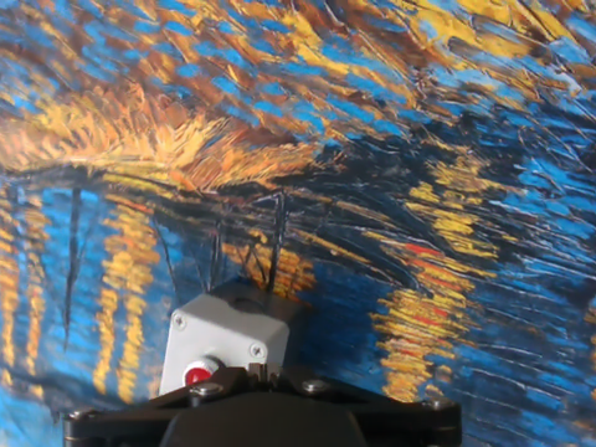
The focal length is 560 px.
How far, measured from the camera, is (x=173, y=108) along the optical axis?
44.7 centimetres

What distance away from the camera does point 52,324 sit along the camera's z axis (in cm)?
53.9

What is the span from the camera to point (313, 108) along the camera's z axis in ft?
1.336

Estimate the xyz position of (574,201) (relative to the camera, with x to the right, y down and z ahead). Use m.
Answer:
(0.173, -0.014, 0.362)

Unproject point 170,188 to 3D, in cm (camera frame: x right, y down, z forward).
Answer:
(-10.6, -2.9, 46.2)

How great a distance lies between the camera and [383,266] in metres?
0.414

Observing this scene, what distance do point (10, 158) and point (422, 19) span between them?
0.386 meters

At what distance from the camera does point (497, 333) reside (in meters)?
0.395

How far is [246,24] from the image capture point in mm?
412

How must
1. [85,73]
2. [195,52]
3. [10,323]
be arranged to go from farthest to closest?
1. [10,323]
2. [85,73]
3. [195,52]

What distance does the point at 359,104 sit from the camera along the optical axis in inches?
15.54

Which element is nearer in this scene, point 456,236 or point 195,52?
point 456,236

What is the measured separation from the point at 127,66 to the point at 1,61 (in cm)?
13.6

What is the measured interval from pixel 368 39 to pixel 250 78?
0.092 m

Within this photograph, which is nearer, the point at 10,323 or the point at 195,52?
the point at 195,52

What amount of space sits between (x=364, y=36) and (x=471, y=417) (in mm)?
280

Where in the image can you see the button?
(196, 374)

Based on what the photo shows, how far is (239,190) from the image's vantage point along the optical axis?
0.441 m
